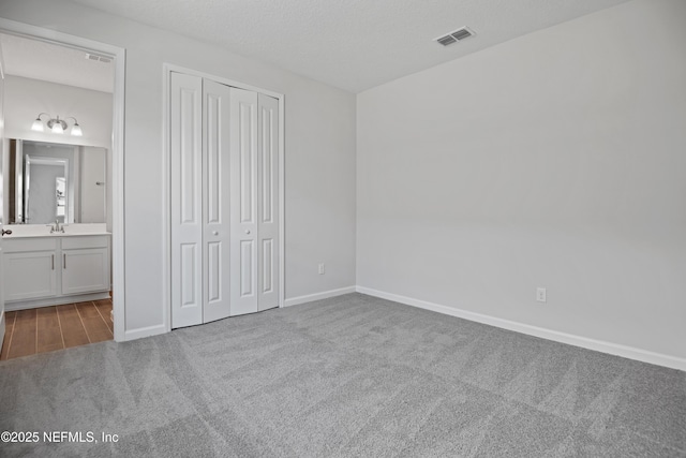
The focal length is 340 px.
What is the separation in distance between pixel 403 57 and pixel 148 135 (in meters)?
2.63

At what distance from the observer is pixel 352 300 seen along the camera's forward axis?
14.1ft

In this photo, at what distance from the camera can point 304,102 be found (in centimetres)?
420

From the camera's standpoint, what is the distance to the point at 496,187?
336 centimetres

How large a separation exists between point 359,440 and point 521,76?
3261 mm

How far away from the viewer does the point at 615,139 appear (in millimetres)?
2676

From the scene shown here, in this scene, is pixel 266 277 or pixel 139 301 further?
pixel 266 277

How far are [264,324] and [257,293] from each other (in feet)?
1.60

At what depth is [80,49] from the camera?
9.01 ft

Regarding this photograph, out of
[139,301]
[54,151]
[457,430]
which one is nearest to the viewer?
[457,430]

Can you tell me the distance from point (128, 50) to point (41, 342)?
103 inches

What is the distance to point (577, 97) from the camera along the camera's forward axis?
2850 millimetres

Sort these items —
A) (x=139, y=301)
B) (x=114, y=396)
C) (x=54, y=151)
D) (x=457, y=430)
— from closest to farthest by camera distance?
1. (x=457, y=430)
2. (x=114, y=396)
3. (x=139, y=301)
4. (x=54, y=151)

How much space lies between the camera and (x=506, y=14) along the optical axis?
110 inches

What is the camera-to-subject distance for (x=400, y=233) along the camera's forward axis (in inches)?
168

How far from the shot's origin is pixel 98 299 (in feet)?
14.9

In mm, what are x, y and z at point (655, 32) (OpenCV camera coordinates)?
(2292, -1439, 2512)

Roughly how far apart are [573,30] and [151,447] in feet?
13.4

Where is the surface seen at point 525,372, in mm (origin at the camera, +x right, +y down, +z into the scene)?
(1267, 996, 2373)

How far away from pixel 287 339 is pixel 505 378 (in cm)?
171

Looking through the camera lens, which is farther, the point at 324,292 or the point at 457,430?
the point at 324,292

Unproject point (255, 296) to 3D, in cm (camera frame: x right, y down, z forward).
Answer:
(-96, 74, 376)
